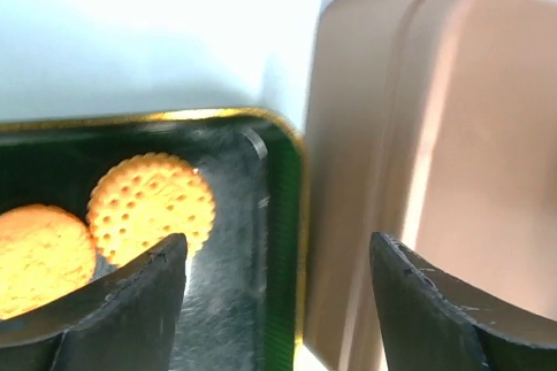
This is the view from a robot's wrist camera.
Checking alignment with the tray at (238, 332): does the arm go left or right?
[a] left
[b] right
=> [a] left
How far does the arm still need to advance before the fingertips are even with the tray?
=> 8 millimeters
